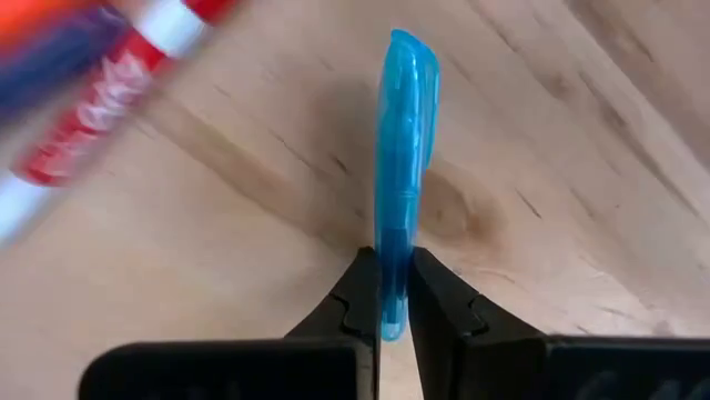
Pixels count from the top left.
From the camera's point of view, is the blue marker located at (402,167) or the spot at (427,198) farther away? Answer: The spot at (427,198) lies farther out.
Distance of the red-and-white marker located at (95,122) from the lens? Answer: 97 mm or so.
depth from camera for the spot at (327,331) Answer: The spot at (327,331) sits about 61 mm away.
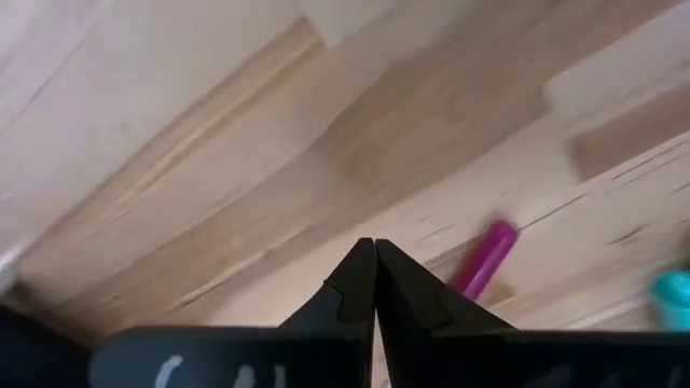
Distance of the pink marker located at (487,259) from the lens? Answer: 139 mm or so.
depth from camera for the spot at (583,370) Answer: The spot at (583,370) sits about 36 mm away.
